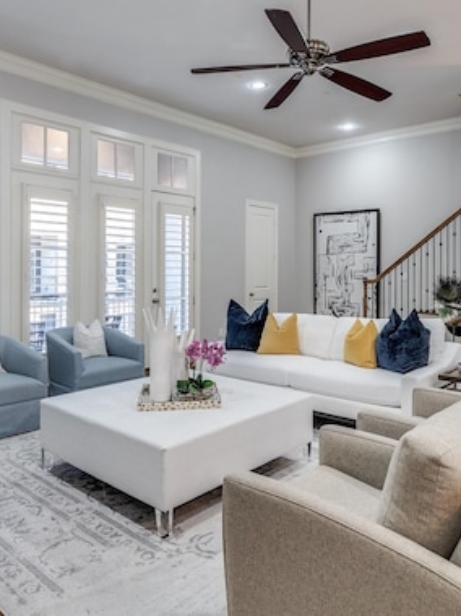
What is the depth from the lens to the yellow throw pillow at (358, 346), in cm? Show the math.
Edge pixels: (360, 319), (360, 367)
Actual span across the view: about 39.5 cm
Apparent span = 367 - 319 = 48 px
Focal length: about 500 px
Distance = focal length * actual span / apparent span = 500 * 39.5 / 48 = 411.5 cm
